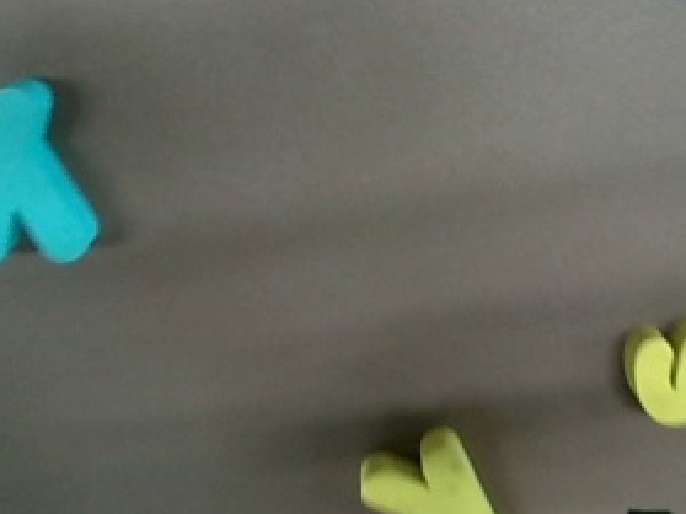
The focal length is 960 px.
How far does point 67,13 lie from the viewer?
0.571ft

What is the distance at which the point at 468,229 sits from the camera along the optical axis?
0.608 ft

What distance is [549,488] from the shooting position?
203 mm

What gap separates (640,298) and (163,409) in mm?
99

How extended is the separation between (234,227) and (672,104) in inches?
3.44

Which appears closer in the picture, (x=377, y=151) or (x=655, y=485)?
(x=377, y=151)

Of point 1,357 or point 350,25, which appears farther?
point 1,357

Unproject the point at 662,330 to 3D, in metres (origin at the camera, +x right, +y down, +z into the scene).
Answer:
(0.065, 0.015, 0.192)

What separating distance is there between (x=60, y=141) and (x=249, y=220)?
1.51 inches

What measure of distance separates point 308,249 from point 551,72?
5.8cm

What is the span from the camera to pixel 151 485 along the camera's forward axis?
20.4 centimetres

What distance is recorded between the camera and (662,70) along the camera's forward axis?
17.5 cm

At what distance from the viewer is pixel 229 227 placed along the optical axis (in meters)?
0.186

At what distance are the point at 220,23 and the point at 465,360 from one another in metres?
0.082

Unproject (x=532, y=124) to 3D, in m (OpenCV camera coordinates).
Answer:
(0.036, -0.025, 0.179)

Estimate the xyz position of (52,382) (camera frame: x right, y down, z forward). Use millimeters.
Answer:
(-58, 25, 197)

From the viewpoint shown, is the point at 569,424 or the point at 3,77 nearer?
the point at 3,77

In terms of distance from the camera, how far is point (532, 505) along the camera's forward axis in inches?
8.05

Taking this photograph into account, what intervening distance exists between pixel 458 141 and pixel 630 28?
0.127ft

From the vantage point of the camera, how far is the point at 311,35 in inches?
6.86

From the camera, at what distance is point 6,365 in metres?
0.196
